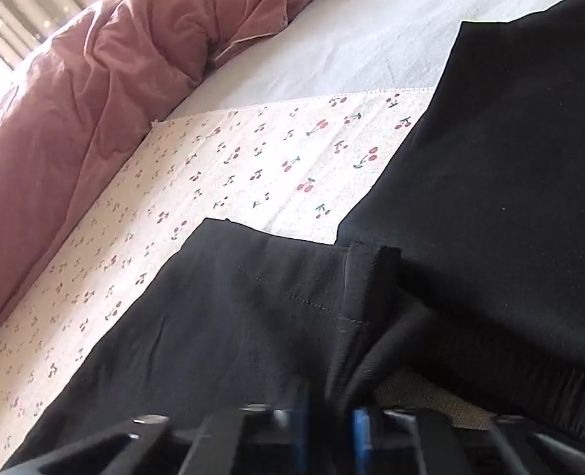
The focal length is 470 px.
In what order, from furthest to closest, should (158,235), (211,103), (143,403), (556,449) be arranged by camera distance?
1. (211,103)
2. (158,235)
3. (143,403)
4. (556,449)

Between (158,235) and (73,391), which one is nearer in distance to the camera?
(73,391)

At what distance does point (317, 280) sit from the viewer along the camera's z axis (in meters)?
0.197

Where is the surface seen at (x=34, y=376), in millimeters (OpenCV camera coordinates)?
(-220, 111, 346)

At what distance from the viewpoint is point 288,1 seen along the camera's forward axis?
0.584m

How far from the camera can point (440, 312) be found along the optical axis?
127 millimetres

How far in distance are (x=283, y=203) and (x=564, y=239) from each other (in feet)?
0.587

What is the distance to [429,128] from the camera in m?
0.218

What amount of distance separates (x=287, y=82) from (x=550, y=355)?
0.368 m

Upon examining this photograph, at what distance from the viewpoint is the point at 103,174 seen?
569mm

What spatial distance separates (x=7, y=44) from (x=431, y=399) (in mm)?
2352

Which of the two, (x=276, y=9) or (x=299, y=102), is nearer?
(x=299, y=102)

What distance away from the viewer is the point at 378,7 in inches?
17.28

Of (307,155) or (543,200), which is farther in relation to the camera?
(307,155)

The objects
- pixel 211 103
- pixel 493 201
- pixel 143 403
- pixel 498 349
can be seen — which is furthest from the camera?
pixel 211 103

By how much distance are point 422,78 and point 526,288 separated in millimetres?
209

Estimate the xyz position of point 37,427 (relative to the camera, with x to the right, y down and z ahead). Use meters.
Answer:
(-0.171, 0.120, 0.262)

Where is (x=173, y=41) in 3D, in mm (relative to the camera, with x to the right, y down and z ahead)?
(-167, -273, 606)

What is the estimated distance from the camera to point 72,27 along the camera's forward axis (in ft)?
2.135

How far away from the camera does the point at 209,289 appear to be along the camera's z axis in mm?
246

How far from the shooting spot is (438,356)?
12.4cm

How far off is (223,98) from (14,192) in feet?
0.917

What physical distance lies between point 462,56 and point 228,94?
13.01 inches
